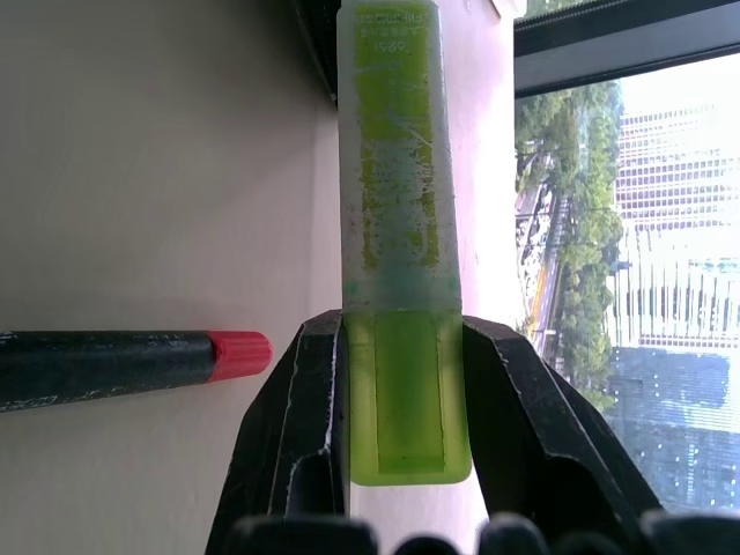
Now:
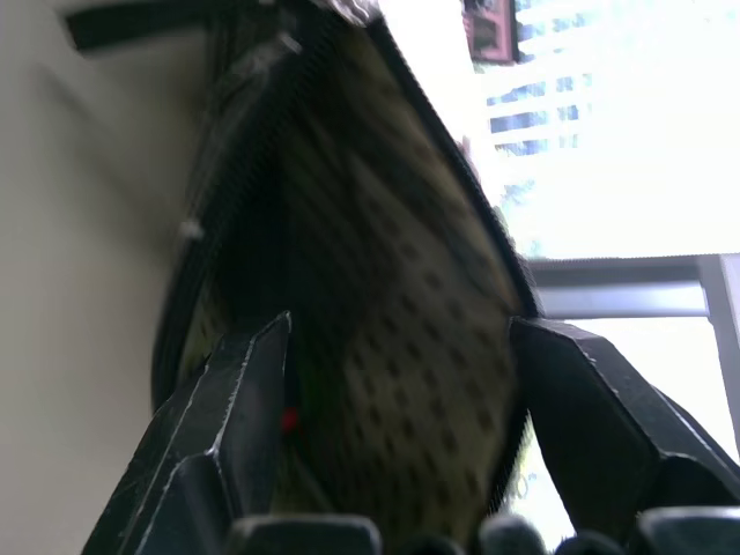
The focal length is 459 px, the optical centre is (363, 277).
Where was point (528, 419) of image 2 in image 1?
on the gripper
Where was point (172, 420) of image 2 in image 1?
on the gripper
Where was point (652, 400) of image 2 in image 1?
on the gripper
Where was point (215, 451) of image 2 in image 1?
on the gripper
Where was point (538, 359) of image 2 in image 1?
on the gripper
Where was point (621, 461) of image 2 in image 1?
on the gripper
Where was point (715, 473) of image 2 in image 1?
on the gripper
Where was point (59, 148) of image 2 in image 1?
out of view
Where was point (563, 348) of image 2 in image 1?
on the gripper
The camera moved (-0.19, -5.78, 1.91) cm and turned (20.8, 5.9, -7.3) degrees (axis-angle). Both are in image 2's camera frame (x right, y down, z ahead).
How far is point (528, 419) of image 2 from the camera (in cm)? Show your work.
Same point in image 1: it moves with the camera, so can't triangulate
Estimated depth: about 9.9 cm
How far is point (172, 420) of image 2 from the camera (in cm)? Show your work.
Same point in image 1: it moves with the camera, so can't triangulate
Estimated depth: about 6.3 cm
